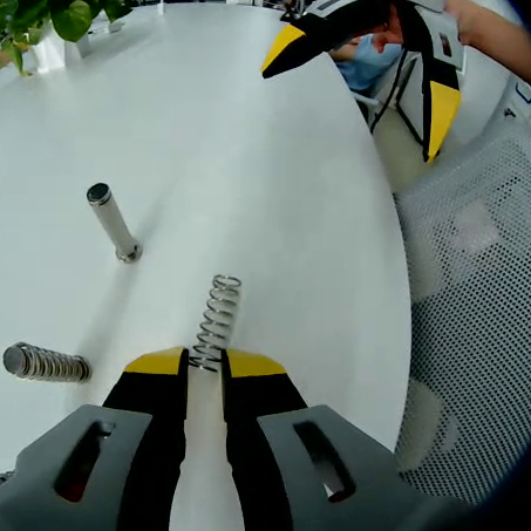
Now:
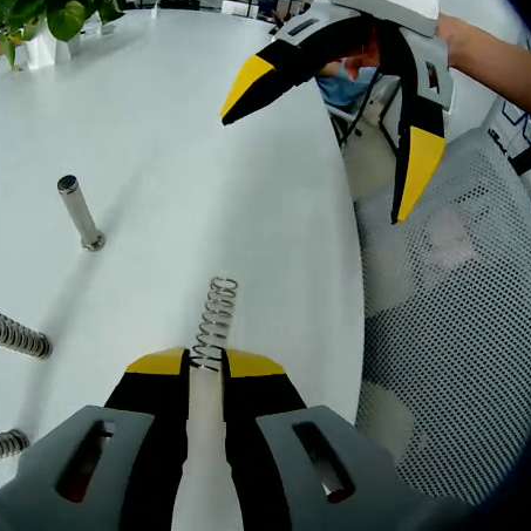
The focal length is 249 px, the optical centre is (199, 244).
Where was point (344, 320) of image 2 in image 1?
[391, 320]
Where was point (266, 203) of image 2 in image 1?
[308, 199]
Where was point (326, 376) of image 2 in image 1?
[375, 380]
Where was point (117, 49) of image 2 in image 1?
[128, 47]
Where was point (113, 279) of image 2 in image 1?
[154, 293]
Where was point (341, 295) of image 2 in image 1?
[388, 294]
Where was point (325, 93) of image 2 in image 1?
[343, 76]
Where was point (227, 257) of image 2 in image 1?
[275, 261]
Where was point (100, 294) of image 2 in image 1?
[141, 311]
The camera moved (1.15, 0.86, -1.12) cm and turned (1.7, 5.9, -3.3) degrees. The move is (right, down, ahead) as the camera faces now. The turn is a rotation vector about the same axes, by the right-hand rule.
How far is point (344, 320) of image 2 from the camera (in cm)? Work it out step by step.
In image 1: (391, 320)
Lens distortion: too large to triangulate
Depth by eye ≈ 14.4 cm
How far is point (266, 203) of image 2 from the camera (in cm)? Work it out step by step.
In image 1: (308, 199)
Lens distortion: too large to triangulate
Depth by eye ≈ 19.0 cm
